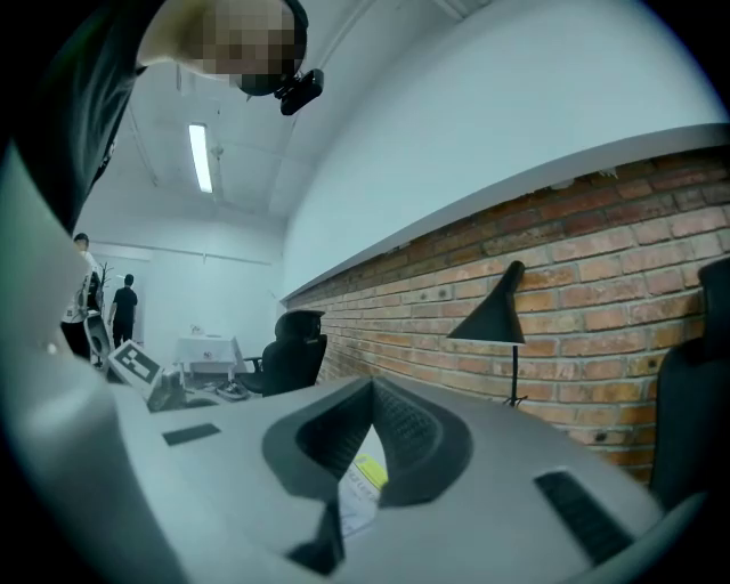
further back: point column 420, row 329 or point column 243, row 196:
point column 243, row 196
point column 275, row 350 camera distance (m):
0.702
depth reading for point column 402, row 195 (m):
0.600
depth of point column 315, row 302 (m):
1.668
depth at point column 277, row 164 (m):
2.004
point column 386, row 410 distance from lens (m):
0.088
